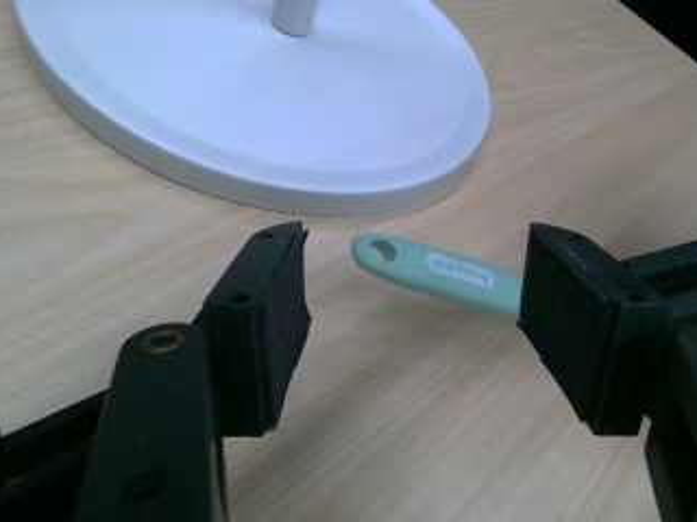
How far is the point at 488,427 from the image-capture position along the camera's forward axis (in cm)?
15.0

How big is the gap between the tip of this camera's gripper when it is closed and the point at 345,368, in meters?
0.05

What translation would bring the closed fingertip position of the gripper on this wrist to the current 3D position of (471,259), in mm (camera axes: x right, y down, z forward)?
(19, -2, 33)

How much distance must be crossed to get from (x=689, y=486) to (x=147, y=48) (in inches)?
8.19

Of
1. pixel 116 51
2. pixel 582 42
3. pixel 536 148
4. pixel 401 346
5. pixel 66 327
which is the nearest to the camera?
pixel 66 327

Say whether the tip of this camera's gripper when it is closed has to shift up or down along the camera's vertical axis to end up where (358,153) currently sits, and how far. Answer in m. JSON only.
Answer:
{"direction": "up", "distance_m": 0.045}

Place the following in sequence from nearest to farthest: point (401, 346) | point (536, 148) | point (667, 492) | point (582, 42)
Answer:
point (667, 492) → point (401, 346) → point (536, 148) → point (582, 42)

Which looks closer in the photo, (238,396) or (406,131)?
(238,396)

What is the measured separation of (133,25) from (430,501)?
202 mm

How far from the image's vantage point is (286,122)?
0.19 metres

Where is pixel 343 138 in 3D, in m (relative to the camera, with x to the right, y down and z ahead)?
(-0.002, -0.050, 0.191)

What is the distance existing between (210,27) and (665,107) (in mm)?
325

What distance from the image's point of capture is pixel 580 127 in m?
0.28

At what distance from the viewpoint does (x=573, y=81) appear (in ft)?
1.02

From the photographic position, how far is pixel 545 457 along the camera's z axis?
5.87 inches

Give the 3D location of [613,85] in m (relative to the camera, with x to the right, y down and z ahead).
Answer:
(0.192, -0.127, 0.327)

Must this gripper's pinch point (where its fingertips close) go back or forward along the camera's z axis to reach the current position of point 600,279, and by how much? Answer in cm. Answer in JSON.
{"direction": "back", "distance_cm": 3.2}

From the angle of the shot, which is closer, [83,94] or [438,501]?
[438,501]

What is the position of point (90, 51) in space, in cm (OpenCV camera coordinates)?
(-9.2, -7.5, 17.6)

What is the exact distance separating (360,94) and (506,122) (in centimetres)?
9.2

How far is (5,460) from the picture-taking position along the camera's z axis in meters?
0.07

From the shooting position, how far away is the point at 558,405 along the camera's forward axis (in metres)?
0.16

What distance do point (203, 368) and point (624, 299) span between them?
6.5 cm

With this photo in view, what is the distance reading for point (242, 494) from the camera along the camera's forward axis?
121mm

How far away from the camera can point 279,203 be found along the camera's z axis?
170 millimetres

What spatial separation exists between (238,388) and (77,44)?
6.25 inches

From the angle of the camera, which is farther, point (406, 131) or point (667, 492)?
point (406, 131)
